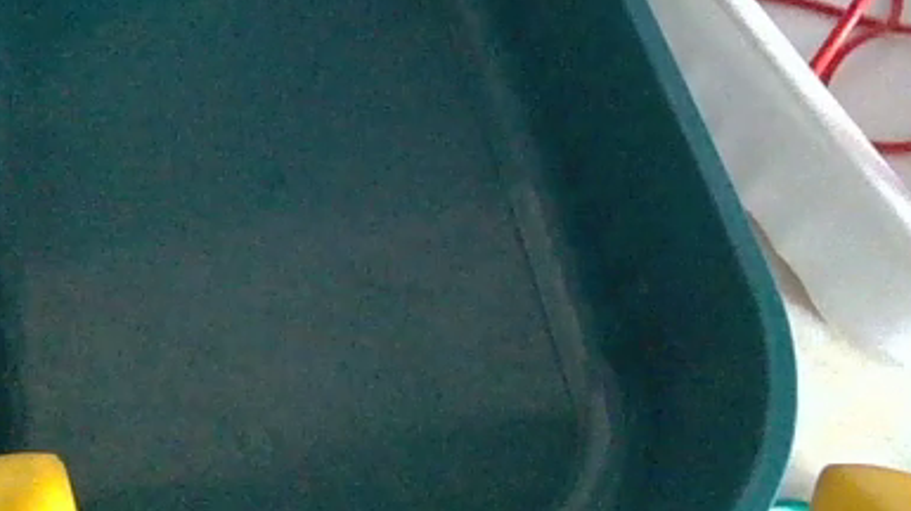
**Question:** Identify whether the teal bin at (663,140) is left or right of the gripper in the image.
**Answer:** right

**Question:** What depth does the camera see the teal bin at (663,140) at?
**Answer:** 7.5 inches

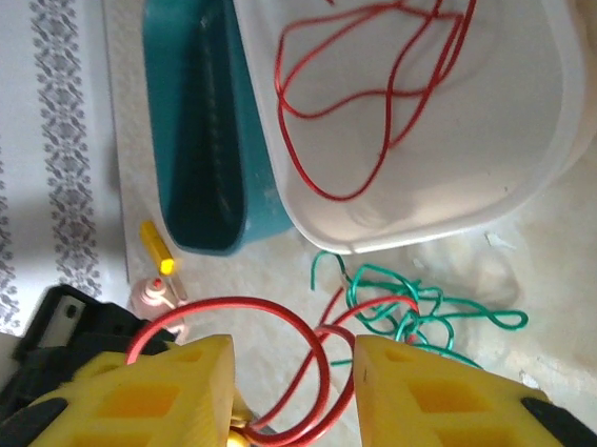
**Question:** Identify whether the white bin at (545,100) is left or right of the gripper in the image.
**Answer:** right

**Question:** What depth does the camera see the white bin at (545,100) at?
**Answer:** 7.3 inches

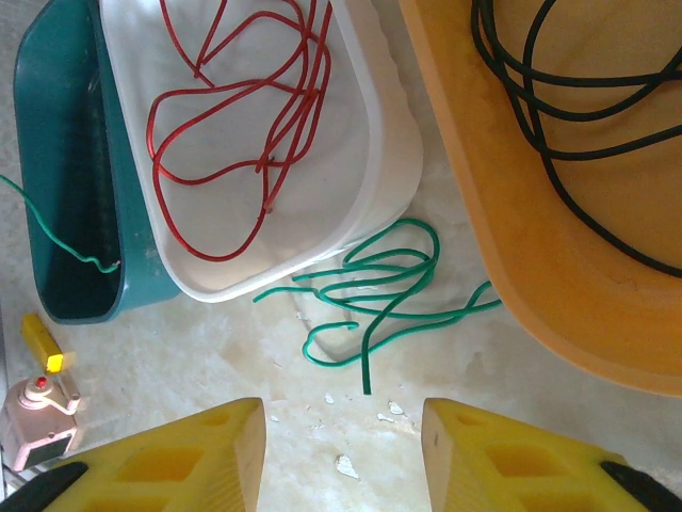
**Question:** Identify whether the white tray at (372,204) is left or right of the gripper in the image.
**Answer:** right

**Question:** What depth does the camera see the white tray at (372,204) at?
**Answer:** 6.4 inches

